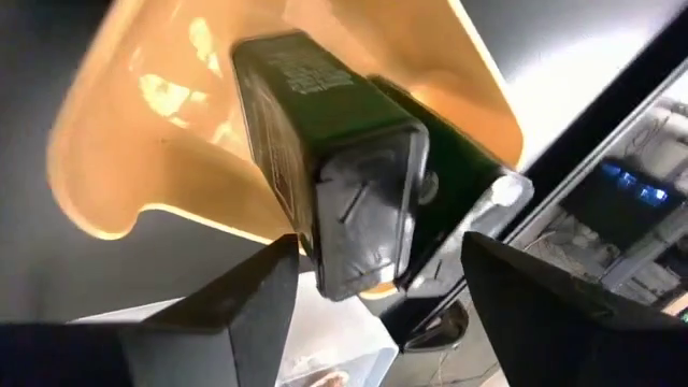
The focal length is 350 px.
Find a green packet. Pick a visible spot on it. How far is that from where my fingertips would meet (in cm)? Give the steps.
Where the fingertips would meet: at (378, 254), depth ≈ 10.9 cm
Green packet: at (340, 143), depth ≈ 8.2 cm
Ahead = object depth − fingertip depth = 8.2 − 10.9 = -2.7 cm
Right of the fingertips ≈ -1.2 cm
Down from the fingertips ≈ -3.0 cm
Distance = √(ahead² + right² + down²) = √((-2.7)² + (-1.2)² + (-3.0)²) = 4.2 cm
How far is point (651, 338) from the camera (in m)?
0.05
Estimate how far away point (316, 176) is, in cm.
8.3
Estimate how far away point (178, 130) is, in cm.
14.2
